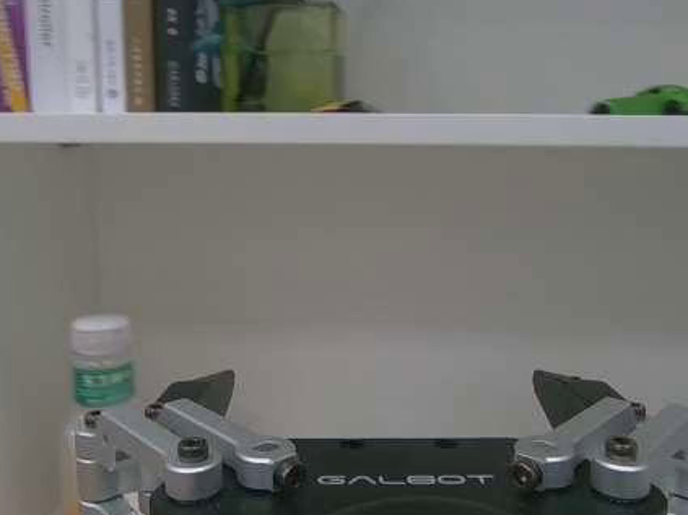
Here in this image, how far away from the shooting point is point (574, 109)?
597 millimetres

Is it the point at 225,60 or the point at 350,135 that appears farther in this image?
the point at 225,60

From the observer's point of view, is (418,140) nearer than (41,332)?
Yes

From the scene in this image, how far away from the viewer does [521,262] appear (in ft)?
2.053

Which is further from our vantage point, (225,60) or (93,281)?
(93,281)

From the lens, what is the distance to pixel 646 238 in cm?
61.3

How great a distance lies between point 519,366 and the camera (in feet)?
2.108

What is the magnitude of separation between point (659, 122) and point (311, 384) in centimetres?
42.3

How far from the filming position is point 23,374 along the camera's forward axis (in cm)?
53.3

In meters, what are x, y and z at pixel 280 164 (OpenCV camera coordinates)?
(-0.062, -0.091, 0.628)

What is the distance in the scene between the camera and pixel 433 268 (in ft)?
2.079

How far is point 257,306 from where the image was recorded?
65.4cm

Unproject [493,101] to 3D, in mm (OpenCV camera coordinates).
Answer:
(142, -148, 601)

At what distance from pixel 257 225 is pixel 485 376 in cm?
27.4

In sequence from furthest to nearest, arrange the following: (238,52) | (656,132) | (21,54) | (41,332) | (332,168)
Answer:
(332,168) → (41,332) → (238,52) → (21,54) → (656,132)

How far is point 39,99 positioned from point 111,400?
21.9 cm

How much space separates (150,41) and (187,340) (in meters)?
0.331

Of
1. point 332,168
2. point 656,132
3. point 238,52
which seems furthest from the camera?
point 332,168

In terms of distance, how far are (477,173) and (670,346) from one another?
0.848 ft

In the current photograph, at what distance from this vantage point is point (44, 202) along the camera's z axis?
0.558m

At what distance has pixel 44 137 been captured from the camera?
0.393 meters

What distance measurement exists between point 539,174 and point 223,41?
12.54 inches

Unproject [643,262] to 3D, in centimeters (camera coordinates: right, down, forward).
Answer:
(29.1, 0.5, 61.7)
